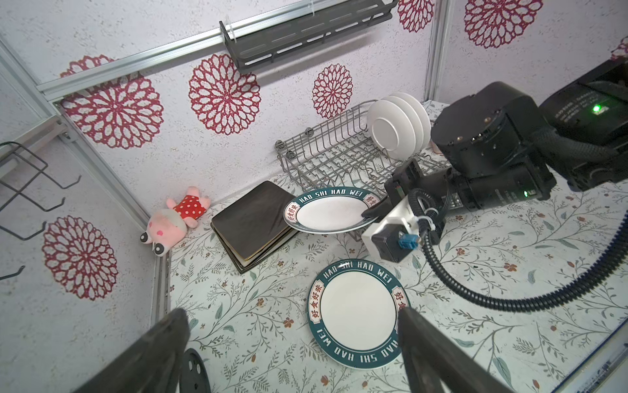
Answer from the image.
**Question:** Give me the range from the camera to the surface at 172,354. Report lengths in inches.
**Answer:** 2.8 inches.

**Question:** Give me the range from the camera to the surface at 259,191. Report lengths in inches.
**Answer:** 25.7 inches.

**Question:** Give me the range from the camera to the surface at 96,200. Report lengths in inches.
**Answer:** 21.7 inches.

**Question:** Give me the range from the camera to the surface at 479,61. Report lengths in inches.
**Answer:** 30.1 inches.

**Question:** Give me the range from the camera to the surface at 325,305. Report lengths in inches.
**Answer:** 16.4 inches.

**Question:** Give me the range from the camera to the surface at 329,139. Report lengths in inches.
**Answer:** 33.2 inches.

